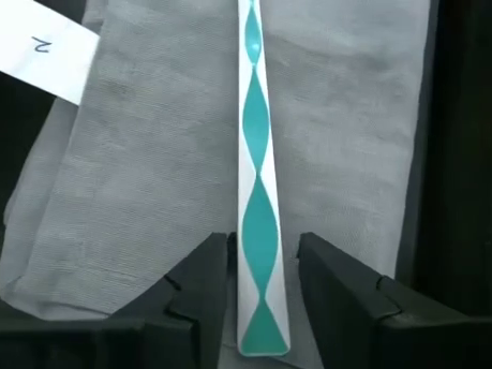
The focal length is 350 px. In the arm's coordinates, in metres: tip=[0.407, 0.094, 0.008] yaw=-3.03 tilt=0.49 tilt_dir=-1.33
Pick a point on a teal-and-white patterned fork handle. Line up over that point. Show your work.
Teal-and-white patterned fork handle: at (258, 204)
Spot straight below the gripper: (270, 250)
Offset right in the picture: about -0.004 m
Offset up in the picture: about 0.013 m
Picture right, in the arm's axes = (cos(yaw), sin(yaw)) = (cos(-3.03), sin(-3.03)) = (-0.994, -0.111)
Picture up, in the arm's axes = (-sin(yaw), cos(yaw)) = (0.111, -0.994)
Move = offset right * picture right + offset up * picture up = -0.004 * (-0.994, -0.111) + 0.013 * (0.111, -0.994) = (0.005, -0.012) m
Goal = tip + move = (0.407, 0.094) + (0.005, -0.012) = (0.412, 0.082) m
Length of the move = sqrt(0.005^2 + (-0.012)^2) = 0.013 m
Already lined up (within 0.02 m)? 0.013 < 0.02, so yes
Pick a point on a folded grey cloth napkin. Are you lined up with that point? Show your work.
Folded grey cloth napkin: at (143, 160)
Spot straight below the gripper: (270, 250)
Offset right in the picture: about -0.041 m
Offset up in the picture: about 0.029 m
Picture right, in the arm's axes = (cos(yaw), sin(yaw)) = (cos(-3.03), sin(-3.03)) = (-0.994, -0.111)
Picture up, in the arm's axes = (-sin(yaw), cos(yaw)) = (0.111, -0.994)
Move = offset right * picture right + offset up * picture up = -0.041 * (-0.994, -0.111) + 0.029 * (0.111, -0.994) = (0.044, -0.024) m
Goal = tip + move = (0.407, 0.094) + (0.044, -0.024) = (0.451, 0.070) m
Length of the move = sqrt(0.044^2 + (-0.024)^2) = 0.050 m
Lined up (within 0.02 m)? 0.050 >= 0.02, so no
